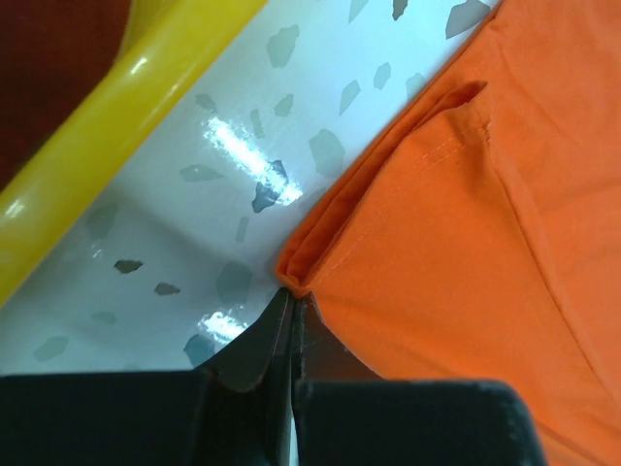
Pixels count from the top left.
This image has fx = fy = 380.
The camera sees point (274, 318) at a depth of 11 cm.
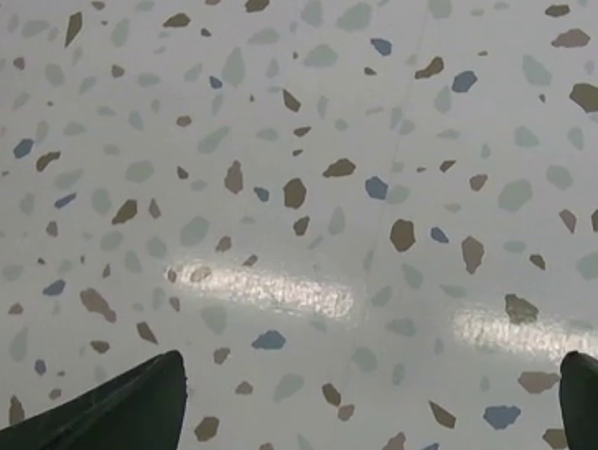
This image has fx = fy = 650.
The camera sees point (107, 401) at a depth of 11 cm.
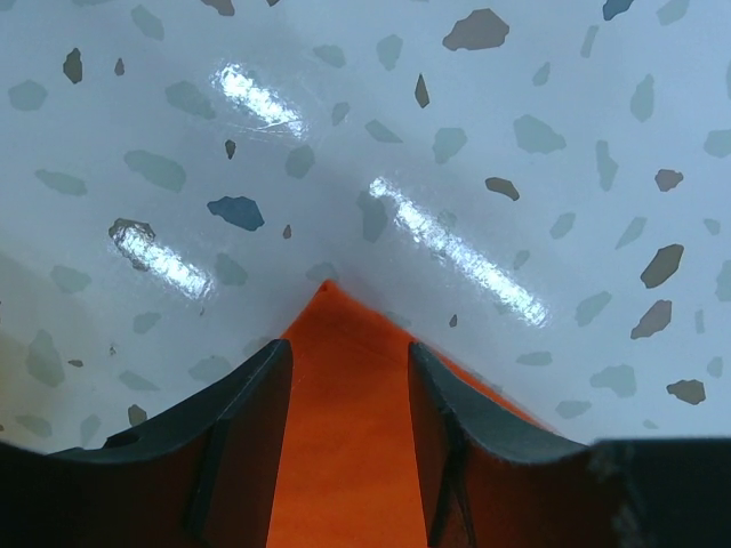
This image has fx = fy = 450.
The camera sees point (286, 190) at a depth of 16 cm.
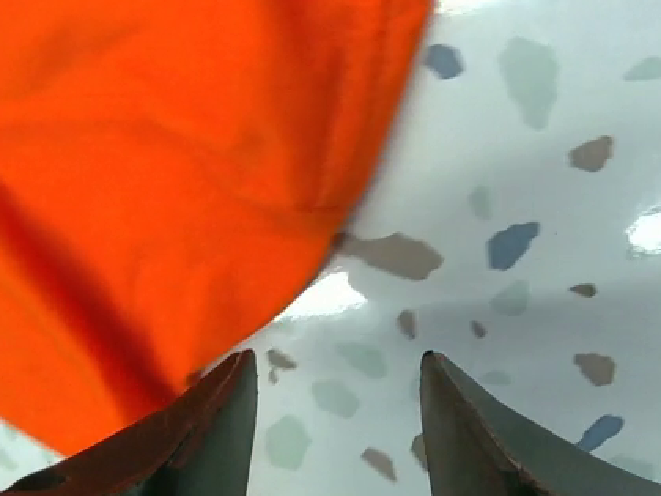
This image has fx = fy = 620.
The camera sees point (162, 232) at a depth of 19 cm.
